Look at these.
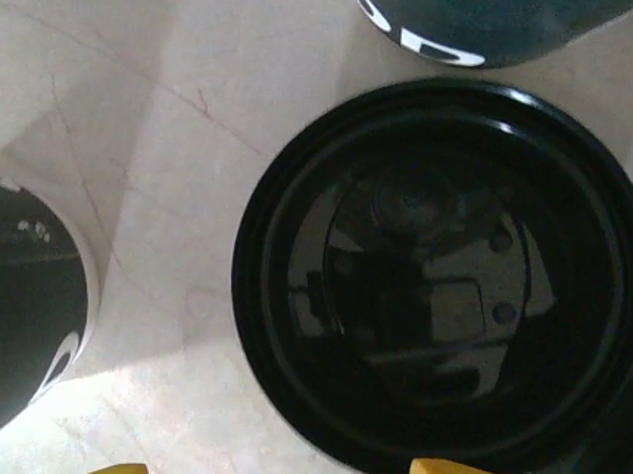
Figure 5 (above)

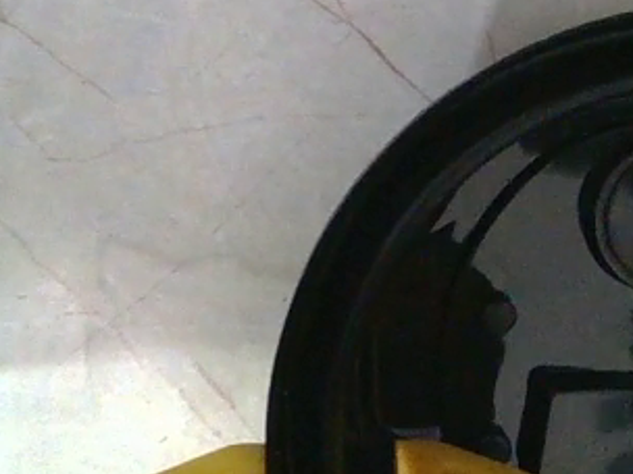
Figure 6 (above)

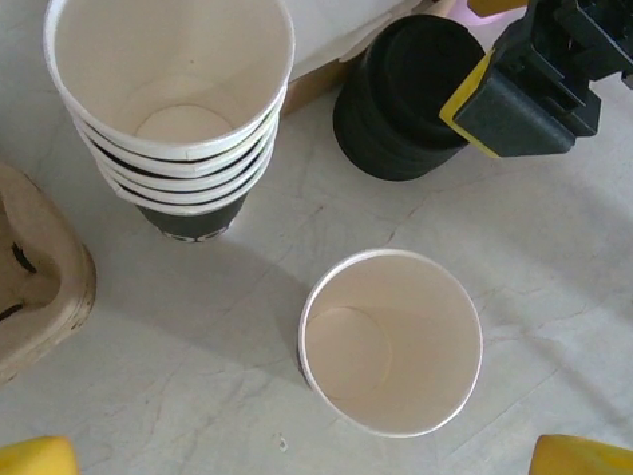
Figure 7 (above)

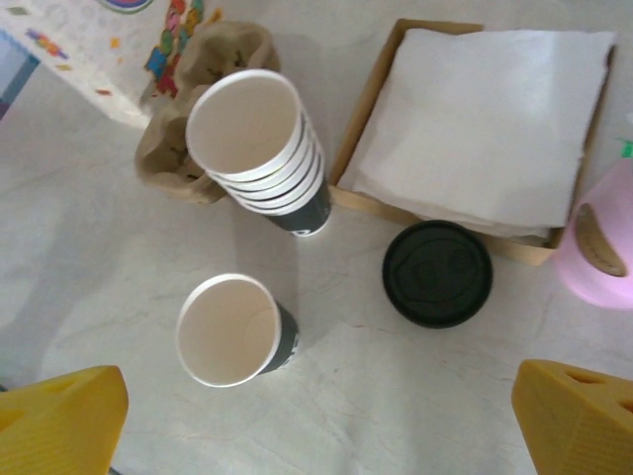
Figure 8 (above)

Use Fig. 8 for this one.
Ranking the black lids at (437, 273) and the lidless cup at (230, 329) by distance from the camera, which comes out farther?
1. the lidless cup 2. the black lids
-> 1.
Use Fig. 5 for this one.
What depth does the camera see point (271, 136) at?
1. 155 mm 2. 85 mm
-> 1.
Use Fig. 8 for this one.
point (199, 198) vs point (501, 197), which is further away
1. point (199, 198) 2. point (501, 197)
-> 1.
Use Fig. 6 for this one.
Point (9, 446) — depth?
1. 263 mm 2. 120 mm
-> 2.
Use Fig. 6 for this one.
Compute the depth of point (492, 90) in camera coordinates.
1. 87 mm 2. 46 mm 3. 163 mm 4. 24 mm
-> 1.
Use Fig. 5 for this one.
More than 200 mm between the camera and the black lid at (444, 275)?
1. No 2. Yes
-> 1.
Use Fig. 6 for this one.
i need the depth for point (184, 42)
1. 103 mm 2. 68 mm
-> 1.
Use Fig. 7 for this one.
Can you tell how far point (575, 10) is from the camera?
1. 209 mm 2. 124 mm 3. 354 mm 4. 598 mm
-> 1.
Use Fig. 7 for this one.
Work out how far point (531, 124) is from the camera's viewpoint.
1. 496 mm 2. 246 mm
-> 2.
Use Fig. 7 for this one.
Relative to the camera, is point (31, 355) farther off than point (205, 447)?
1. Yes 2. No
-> 2.
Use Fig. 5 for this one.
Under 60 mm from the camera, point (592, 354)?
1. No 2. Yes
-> 1.
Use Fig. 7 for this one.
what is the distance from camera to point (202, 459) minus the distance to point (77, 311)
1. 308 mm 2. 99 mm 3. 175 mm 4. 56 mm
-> 4.
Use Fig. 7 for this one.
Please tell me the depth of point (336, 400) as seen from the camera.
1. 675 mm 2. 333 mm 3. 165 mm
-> 2.
